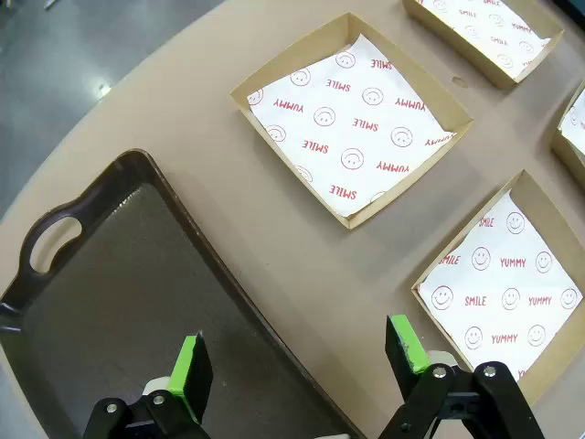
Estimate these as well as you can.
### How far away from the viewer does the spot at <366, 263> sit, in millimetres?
around 240 millimetres

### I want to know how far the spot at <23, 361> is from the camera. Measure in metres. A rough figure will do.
around 0.25 metres

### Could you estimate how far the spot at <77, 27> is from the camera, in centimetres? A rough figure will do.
around 111 centimetres

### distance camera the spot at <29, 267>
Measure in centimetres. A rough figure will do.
around 26 centimetres

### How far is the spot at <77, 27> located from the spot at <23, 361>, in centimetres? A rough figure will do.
around 155 centimetres

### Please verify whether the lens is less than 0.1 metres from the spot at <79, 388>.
nope

